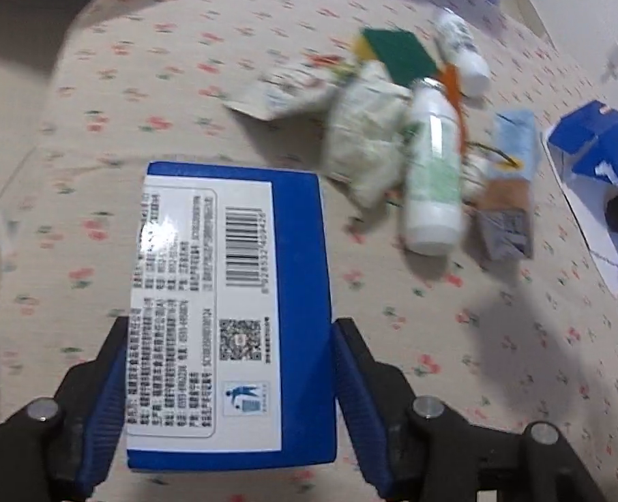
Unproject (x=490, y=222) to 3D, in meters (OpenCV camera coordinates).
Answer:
(0.120, -0.017, 0.258)

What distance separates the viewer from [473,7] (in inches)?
17.65

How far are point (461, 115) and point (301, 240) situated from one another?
22.3cm

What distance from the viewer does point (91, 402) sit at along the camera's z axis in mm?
73

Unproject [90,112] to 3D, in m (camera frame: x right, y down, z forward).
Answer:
(-0.143, -0.092, 0.240)

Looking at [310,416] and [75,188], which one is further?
[75,188]

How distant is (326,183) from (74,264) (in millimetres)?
158

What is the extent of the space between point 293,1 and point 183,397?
36.9 cm

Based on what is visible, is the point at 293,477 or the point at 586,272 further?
the point at 586,272

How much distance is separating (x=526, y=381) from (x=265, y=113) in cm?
25.0

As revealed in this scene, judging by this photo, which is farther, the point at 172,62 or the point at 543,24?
the point at 543,24

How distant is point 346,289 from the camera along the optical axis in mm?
236

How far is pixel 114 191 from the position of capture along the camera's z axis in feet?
0.725

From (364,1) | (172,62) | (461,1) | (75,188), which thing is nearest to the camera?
(75,188)

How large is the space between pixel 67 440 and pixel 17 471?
0.043 feet

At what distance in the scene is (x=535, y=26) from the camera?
1391 millimetres

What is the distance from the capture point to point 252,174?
12.6cm

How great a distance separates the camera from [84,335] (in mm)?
186

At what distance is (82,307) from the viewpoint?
190 millimetres

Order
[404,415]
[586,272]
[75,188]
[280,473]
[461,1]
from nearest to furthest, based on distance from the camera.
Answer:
[404,415]
[280,473]
[75,188]
[586,272]
[461,1]

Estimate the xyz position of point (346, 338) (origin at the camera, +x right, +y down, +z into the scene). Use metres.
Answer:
(0.010, 0.023, 0.109)

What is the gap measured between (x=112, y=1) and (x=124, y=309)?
0.896 feet

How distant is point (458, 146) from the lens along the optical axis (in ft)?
0.840
